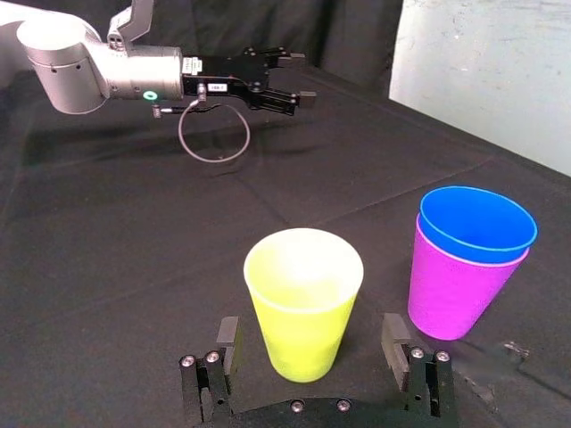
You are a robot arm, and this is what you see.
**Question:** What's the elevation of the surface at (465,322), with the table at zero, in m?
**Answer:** 0.024

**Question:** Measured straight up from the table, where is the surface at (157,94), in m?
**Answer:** 0.093

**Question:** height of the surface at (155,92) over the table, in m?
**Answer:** 0.096

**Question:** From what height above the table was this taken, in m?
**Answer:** 0.216

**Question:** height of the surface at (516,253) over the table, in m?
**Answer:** 0.090

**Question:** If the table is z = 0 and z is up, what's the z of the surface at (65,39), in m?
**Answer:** 0.152

